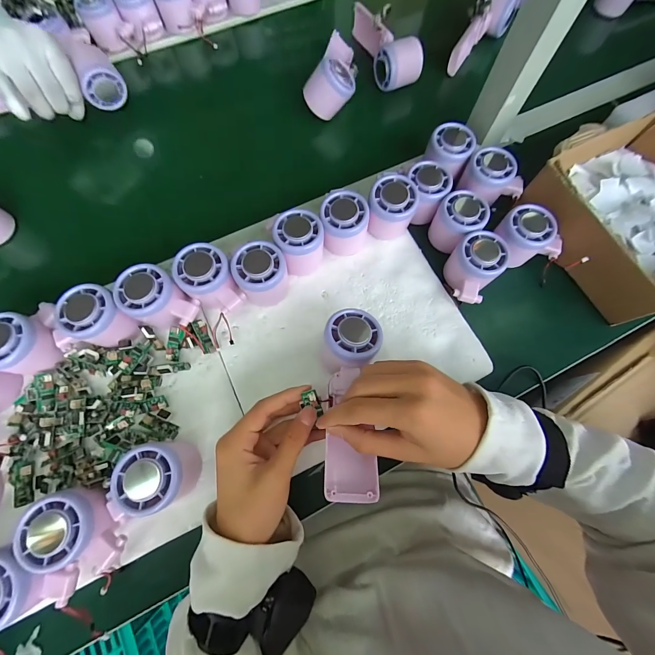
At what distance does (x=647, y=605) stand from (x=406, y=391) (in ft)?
0.706

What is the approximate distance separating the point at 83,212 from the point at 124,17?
30.6 cm

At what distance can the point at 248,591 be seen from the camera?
229 millimetres

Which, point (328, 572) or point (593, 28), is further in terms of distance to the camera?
point (593, 28)

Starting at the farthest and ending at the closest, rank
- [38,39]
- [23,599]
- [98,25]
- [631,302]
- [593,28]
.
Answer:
[593,28], [98,25], [38,39], [631,302], [23,599]

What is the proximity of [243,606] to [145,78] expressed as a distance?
756mm

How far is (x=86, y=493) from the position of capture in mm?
265

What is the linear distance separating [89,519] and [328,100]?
53.8 cm

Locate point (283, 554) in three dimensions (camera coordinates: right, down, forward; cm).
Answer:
(-3.6, 18.2, 24.5)

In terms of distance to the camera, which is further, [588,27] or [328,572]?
[588,27]

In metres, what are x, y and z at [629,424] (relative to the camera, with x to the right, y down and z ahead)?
(0.351, 0.112, 0.355)

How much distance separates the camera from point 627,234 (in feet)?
1.184

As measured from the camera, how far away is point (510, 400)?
26.1cm

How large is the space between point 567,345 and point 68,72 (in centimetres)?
72.1

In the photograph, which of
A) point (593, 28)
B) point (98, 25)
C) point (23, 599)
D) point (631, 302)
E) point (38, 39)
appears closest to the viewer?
point (23, 599)

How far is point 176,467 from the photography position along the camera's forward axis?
26.1 centimetres

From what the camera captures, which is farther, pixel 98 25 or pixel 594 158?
pixel 98 25

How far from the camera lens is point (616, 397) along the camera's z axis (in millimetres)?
359

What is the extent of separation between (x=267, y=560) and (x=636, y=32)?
3.133 ft

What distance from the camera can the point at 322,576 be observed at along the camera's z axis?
0.345 meters

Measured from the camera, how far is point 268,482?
24.4 centimetres

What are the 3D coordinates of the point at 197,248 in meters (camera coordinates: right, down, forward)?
(-0.136, -0.082, 0.318)

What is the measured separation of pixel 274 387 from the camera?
0.338 meters
